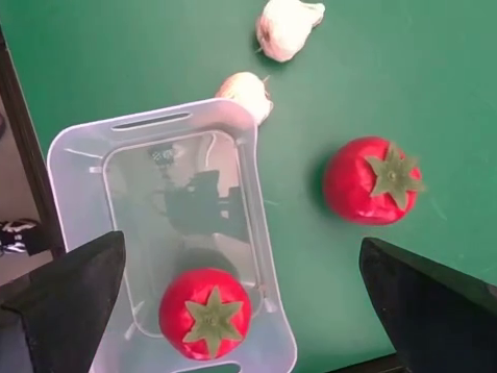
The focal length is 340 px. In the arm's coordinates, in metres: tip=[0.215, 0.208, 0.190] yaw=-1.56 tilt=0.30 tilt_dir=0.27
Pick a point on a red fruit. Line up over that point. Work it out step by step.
Red fruit: pixel (205, 303)
Where the gripper would land: (244, 195)
Error right in the picture: about -0.027 m
Error up in the picture: about -0.072 m
Picture right, in the arm's axes = (cos(yaw), sin(yaw)) = (cos(-1.56), sin(-1.56)) = (0.011, -1.000)
Picture up, in the arm's axes = (-sin(yaw), cos(yaw)) = (1.000, 0.011)
Move = error right * picture right + error up * picture up = -0.027 * (0.011, -1.000) + (-0.072) * (1.000, 0.011) = (-0.072, 0.026) m
Goal = tip + move = (0.215, 0.208) + (-0.072, 0.026) = (0.143, 0.234) m
Length of the move = sqrt((-0.072)^2 + 0.026^2) = 0.077 m
Lined up already (within 0.02 m)? 0.077 >= 0.02, so no
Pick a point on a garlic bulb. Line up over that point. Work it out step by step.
Garlic bulb: pixel (242, 89)
Where the gripper would land: (244, 195)
Error right in the picture: about -0.003 m
Error up in the picture: about 0.086 m
Picture right, in the arm's axes = (cos(yaw), sin(yaw)) = (cos(-1.56), sin(-1.56)) = (0.011, -1.000)
Picture up, in the arm's axes = (-sin(yaw), cos(yaw)) = (1.000, 0.011)
Move = error right * picture right + error up * picture up = -0.003 * (0.011, -1.000) + 0.086 * (1.000, 0.011) = (0.086, 0.004) m
Goal = tip + move = (0.215, 0.208) + (0.086, 0.004) = (0.301, 0.212) m
Length of the move = sqrt(0.086^2 + 0.004^2) = 0.086 m
Lined up already (within 0.02 m)? 0.086 >= 0.02, so no
